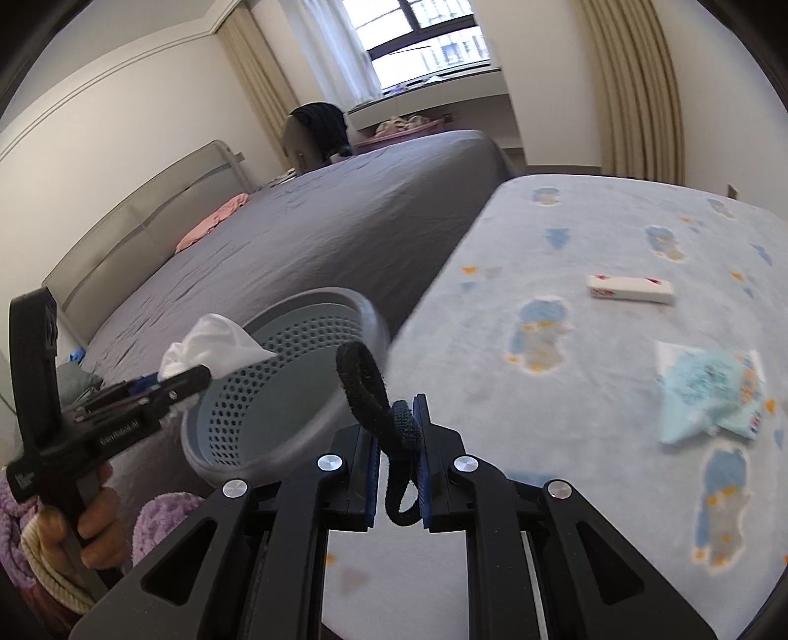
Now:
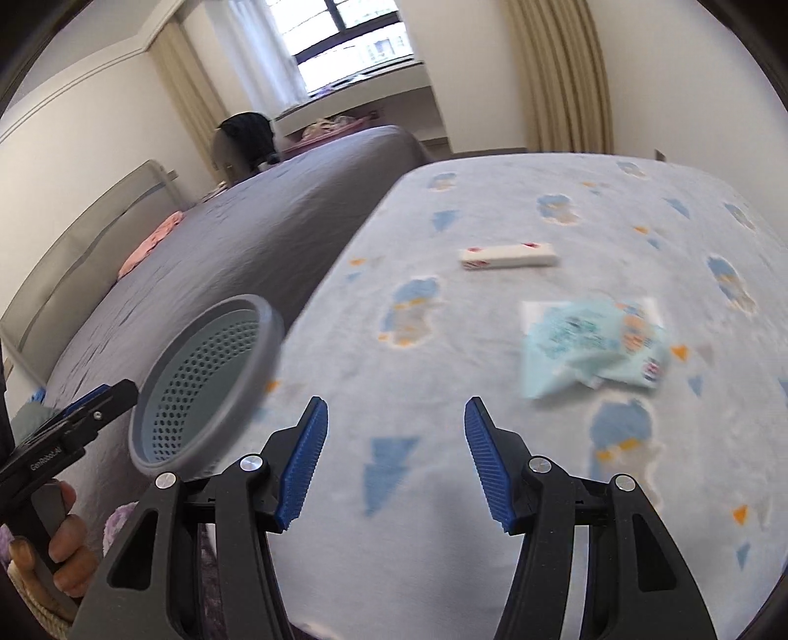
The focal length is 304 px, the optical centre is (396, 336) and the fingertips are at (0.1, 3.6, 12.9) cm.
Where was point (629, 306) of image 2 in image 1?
[745, 359]
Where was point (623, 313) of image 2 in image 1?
[743, 366]
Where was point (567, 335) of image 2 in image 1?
[703, 383]
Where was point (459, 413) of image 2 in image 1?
[597, 452]
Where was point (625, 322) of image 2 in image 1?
[743, 374]
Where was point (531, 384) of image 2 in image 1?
[669, 429]
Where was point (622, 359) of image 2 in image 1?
[736, 410]
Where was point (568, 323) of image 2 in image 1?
[704, 371]
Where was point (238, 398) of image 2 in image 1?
[340, 405]
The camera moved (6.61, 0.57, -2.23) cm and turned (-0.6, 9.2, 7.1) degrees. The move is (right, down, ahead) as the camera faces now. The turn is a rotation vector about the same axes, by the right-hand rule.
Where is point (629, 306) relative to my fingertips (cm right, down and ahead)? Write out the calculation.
Match in image 1: (745, 359)
Lens distortion: too large to triangulate
Estimated depth ≈ 15.2 cm
Right of the camera ≈ 15.0 cm
Down from the camera ≈ -1.9 cm
From the fingertips = (right, down, depth) − fingertips = (15.0, -1.9, 15.2) − (0.1, 3.6, 12.9) = (14.9, -5.5, 2.3) cm
Is that point where the fingertips would close? no
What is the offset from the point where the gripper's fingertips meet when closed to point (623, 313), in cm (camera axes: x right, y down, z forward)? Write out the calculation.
Match in image 1: (743, 366)
Lens distortion: too large to triangulate
Estimated depth ≈ 15.0 cm
Right of the camera ≈ 14.2 cm
Down from the camera ≈ -1.5 cm
From the fingertips = (right, down, depth) − fingertips = (14.2, -1.5, 15.0) − (0.1, 3.6, 12.9) = (14.1, -5.1, 2.1) cm
Is that point where the fingertips would close? no
